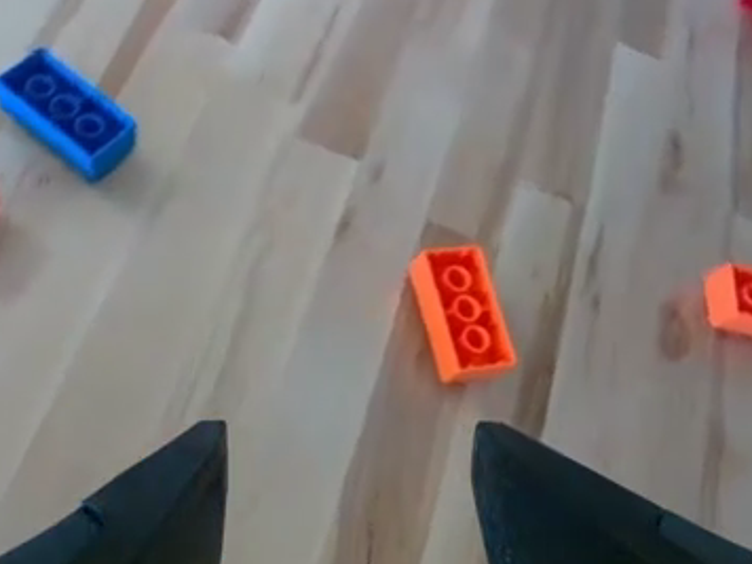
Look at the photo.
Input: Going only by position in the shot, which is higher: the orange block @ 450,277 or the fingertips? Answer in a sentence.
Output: The orange block @ 450,277 is higher in the shot.
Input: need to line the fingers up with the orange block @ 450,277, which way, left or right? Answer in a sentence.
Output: The orange block @ 450,277 is positioned to the gripper's right.
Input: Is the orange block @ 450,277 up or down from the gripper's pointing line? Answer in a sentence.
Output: In the end effector's frame, pointing straight at the orange block @ 450,277 requires the gripper to move down.
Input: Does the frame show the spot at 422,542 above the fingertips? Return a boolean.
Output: False.
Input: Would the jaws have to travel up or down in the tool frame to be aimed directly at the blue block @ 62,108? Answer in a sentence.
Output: For pointing at the blue block @ 62,108, the required vertical shift in the gripper's own frame is up.
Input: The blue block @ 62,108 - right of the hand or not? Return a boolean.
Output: false
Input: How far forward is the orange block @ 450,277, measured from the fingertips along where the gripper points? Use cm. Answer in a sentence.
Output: Depth-wise, along the approach, the orange block @ 450,277 lies in front of the fingers by 23.9cm.
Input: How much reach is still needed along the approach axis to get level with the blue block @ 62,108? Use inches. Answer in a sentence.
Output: Projected onto the approach axis, the distance from the fingertips to the blue block @ 62,108 comes to 10.2in.
